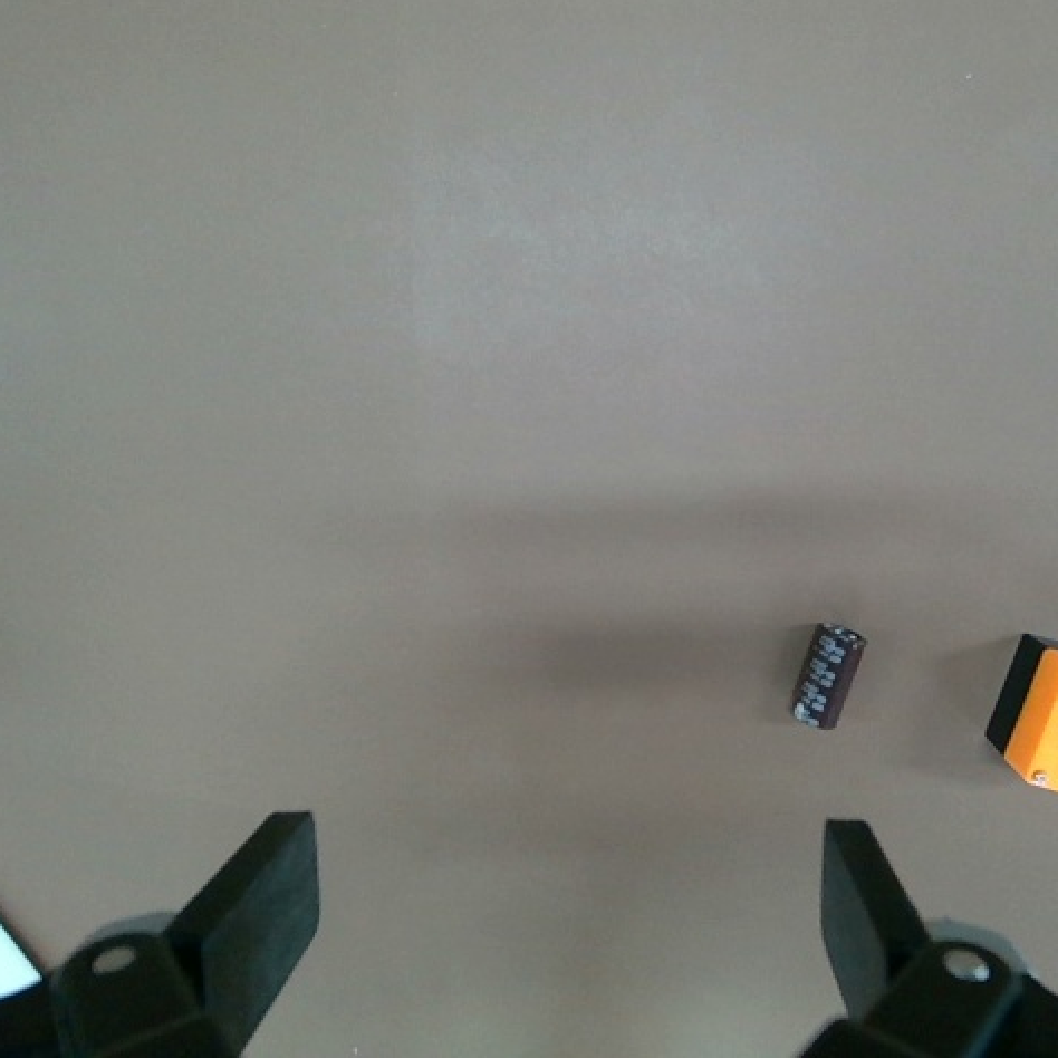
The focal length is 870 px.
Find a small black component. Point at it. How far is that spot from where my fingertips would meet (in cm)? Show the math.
Where the fingertips would meet: pixel (578, 840), depth ≈ 16.4 cm
Small black component: pixel (835, 650), depth ≈ 53.4 cm
Forward = object depth - fingertip depth = 53.4 - 16.4 = 37.0 cm
Right of the fingertips ≈ 13.5 cm
Down from the fingertips ≈ 1.7 cm
Distance = √(forward² + right² + down²) = √(37.0² + 13.5² + 1.7²) = 39.4 cm
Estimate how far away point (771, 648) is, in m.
0.560
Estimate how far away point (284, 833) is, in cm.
14.0
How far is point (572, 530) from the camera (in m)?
0.545
